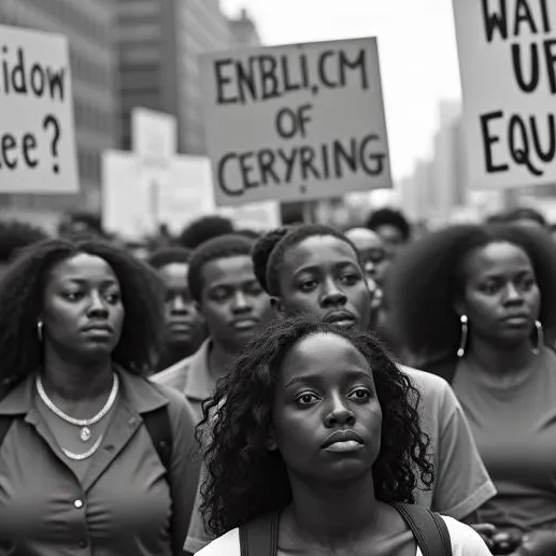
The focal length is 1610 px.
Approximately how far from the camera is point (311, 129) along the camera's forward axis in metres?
7.93

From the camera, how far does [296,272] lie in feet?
16.5

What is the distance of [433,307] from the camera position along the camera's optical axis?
5.49m

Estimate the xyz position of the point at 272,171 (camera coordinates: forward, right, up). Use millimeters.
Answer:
(7991, -25, 526)

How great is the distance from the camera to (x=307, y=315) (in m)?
3.73

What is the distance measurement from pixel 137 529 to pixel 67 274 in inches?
34.3

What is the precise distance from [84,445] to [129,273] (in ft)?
2.39

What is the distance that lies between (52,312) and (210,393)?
97cm

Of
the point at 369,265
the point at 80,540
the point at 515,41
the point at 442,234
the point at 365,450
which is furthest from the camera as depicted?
the point at 369,265

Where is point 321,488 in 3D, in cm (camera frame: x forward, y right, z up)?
(344, 9, -45)

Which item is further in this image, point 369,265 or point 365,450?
point 369,265

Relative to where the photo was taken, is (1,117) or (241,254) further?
(1,117)

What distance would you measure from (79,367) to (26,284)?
32 centimetres

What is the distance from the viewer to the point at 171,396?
4896 mm

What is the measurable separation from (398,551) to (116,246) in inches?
84.3

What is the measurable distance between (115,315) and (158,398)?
0.30 m

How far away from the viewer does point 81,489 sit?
458cm

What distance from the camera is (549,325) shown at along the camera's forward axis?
5.75 m

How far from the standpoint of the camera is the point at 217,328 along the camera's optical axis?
6.11 m

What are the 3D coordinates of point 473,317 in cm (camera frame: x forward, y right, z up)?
(534, 65, -13)

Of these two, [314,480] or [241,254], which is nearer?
[314,480]

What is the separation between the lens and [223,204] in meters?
7.94

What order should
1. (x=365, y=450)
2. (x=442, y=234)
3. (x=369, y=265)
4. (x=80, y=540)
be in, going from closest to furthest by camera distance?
(x=365, y=450), (x=80, y=540), (x=442, y=234), (x=369, y=265)
